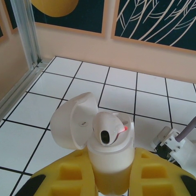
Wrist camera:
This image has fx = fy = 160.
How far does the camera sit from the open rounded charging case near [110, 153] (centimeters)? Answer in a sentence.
The range from the camera to the open rounded charging case near [110, 153] is 6.7 cm.
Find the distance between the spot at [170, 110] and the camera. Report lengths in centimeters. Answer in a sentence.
The z-distance from the camera to the spot at [170, 110] is 44.6 cm.
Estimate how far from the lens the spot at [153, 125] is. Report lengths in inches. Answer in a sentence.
Relative to the camera, the spot at [153, 125] sits at a depth of 15.9 in.
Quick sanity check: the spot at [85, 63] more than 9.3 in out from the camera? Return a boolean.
true
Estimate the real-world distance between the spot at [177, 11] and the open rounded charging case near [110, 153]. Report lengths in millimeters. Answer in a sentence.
The straight-line distance between the spot at [177, 11] and the open rounded charging case near [110, 153] is 484 mm.
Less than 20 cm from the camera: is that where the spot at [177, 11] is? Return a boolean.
false
